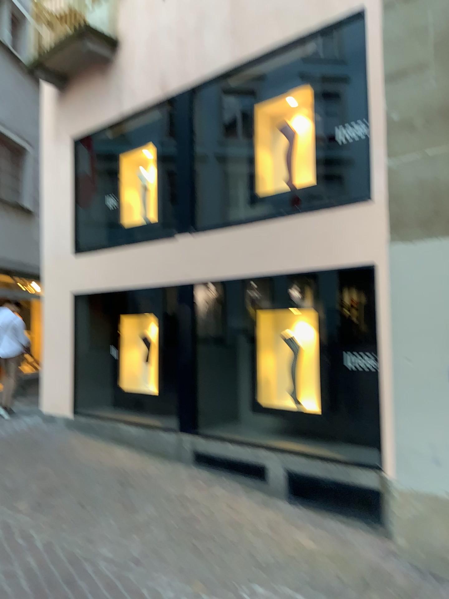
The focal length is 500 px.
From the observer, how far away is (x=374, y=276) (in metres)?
3.93

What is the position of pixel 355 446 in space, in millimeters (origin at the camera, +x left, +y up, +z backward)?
(-1194, -1392, -4496)

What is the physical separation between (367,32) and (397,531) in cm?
404

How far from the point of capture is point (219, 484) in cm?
489

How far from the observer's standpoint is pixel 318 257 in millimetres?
4449

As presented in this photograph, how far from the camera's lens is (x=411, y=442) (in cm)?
366

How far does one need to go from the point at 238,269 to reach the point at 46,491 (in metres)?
2.79

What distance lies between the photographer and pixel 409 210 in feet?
12.5

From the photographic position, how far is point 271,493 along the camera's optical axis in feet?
15.2

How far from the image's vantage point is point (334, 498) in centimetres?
428

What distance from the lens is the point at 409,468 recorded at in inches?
144

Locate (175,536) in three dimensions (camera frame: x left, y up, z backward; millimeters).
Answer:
(382, -1925, -3939)

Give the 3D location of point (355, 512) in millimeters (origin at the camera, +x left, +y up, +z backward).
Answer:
(-1106, -1839, -4164)

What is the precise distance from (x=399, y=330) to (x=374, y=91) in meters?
1.99

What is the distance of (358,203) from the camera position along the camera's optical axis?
4.26 m

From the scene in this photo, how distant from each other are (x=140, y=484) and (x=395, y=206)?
3.51 meters

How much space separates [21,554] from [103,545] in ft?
1.88
